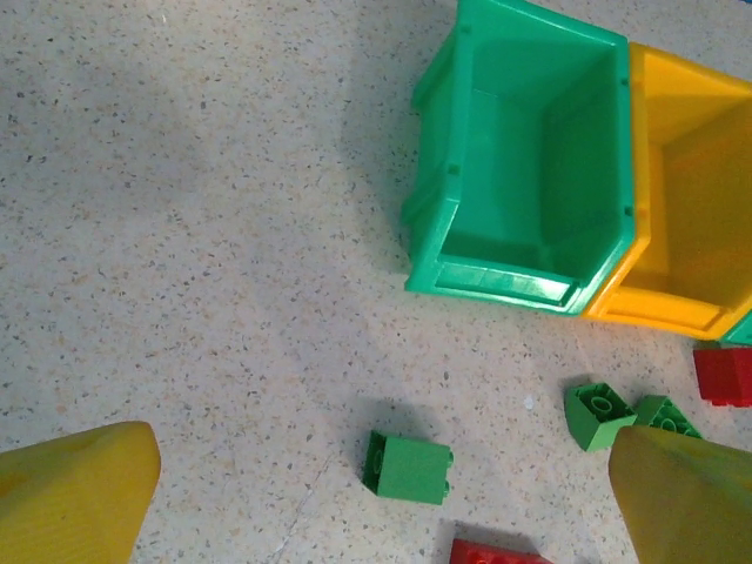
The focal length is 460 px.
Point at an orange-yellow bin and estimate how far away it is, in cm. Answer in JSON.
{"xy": [683, 279], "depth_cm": 35.4}
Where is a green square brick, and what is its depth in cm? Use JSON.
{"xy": [656, 410], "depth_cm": 31.4}
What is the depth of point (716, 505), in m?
0.065
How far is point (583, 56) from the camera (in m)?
0.301
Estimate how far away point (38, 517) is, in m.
0.063
